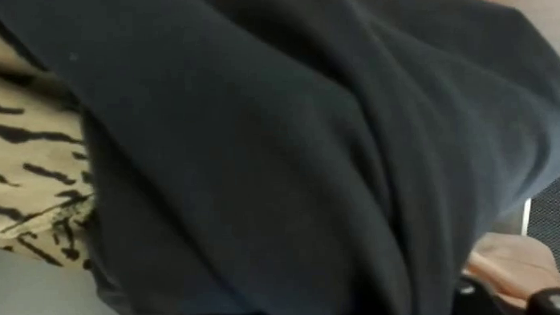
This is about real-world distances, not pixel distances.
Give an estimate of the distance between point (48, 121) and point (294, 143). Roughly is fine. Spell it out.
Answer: Six centimetres
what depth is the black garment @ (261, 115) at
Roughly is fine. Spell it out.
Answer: Ten centimetres
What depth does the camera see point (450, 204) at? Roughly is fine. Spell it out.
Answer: Eleven centimetres
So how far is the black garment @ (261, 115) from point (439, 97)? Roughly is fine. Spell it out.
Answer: Four centimetres
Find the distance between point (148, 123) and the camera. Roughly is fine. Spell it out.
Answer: Ten centimetres
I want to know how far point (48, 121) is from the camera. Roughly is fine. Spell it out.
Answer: Thirteen centimetres
